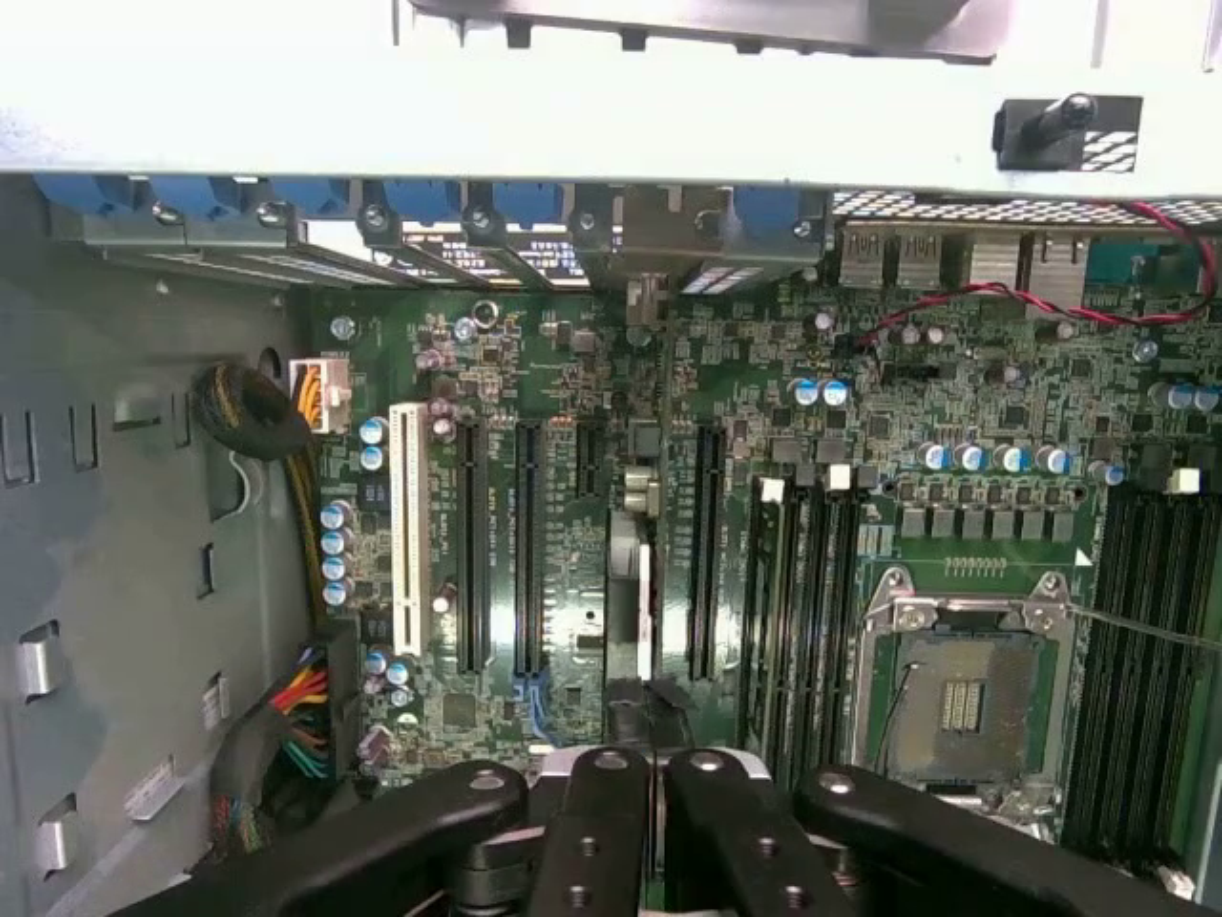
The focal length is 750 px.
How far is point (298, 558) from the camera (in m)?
0.26
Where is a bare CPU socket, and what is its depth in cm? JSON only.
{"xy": [963, 700], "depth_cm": 27.0}
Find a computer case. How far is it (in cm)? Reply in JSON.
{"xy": [573, 115], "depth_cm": 10.0}
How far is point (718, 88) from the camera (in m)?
0.10
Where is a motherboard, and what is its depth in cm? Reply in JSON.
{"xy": [915, 404], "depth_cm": 25.4}
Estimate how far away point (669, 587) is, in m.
0.26
